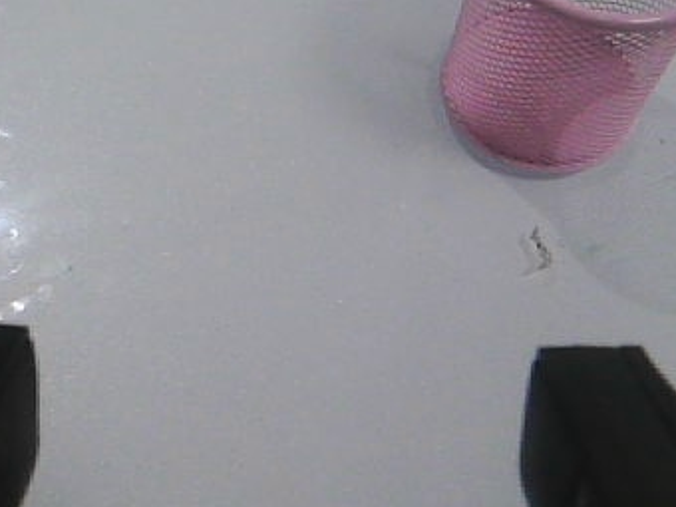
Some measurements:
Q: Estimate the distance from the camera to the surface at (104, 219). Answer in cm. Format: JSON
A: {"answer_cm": 36.9}
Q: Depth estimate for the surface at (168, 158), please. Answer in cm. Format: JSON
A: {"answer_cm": 38.3}
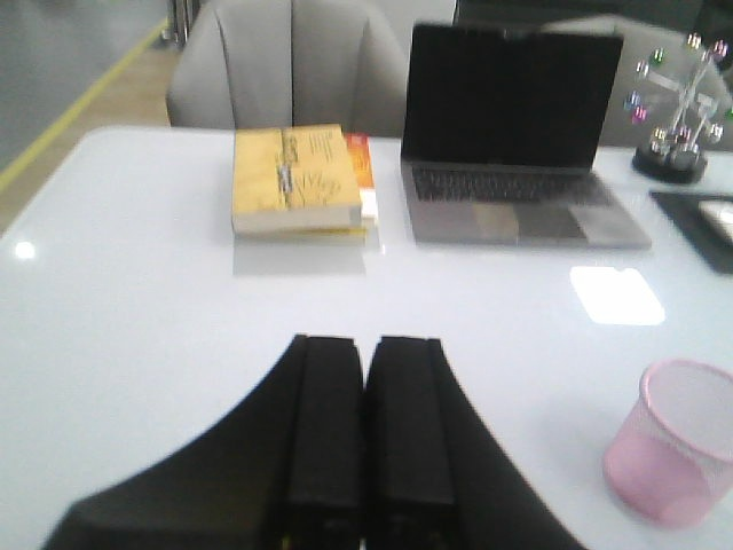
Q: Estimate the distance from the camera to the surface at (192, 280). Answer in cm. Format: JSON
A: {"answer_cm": 60.4}
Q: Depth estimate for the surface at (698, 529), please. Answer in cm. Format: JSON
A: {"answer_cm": 41.4}
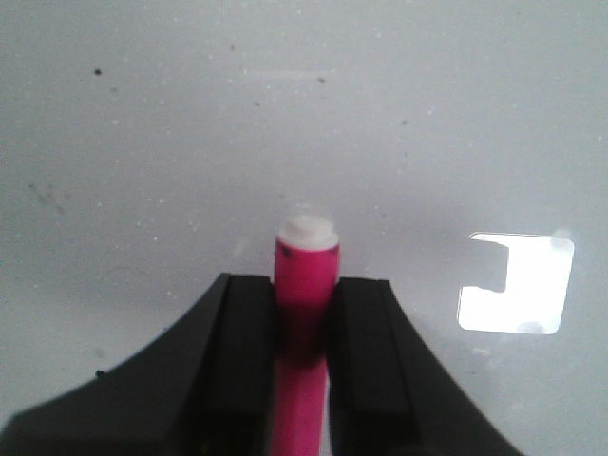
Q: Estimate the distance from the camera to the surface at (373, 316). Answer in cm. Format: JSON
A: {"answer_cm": 9.9}
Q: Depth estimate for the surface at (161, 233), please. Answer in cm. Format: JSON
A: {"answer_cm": 12.8}
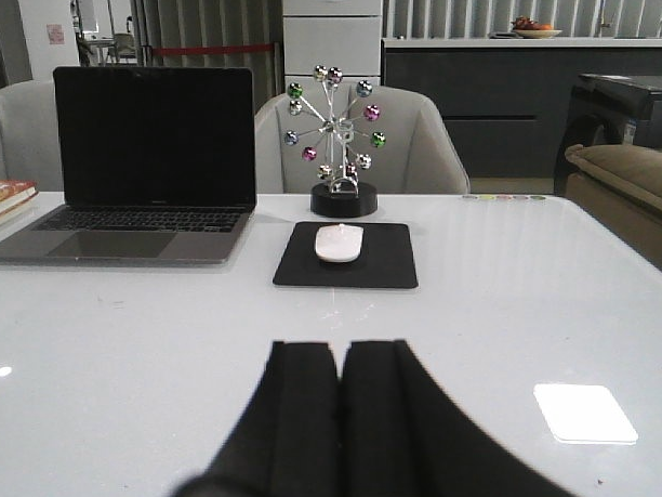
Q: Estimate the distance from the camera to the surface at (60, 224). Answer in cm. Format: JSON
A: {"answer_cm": 74.4}
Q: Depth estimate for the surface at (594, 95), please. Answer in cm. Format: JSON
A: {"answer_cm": 194.5}
